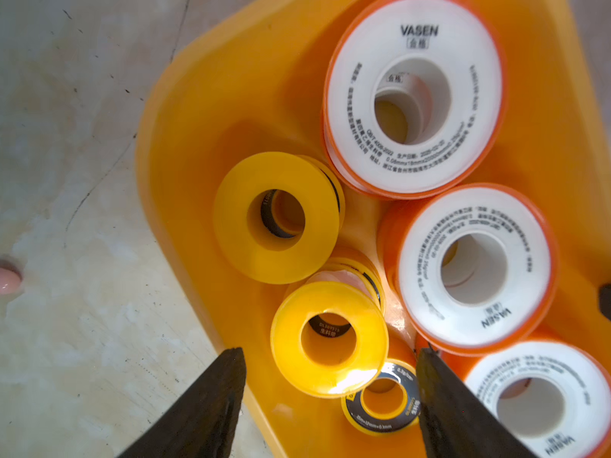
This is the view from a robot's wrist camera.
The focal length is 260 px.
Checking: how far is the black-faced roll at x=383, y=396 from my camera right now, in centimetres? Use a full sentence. Seen from the camera, the black-faced roll at x=383, y=396 lies at a depth of 16.7 cm.
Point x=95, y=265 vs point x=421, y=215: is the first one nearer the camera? No.
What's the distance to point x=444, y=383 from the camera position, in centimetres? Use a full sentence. Point x=444, y=383 sits 7.4 cm from the camera.
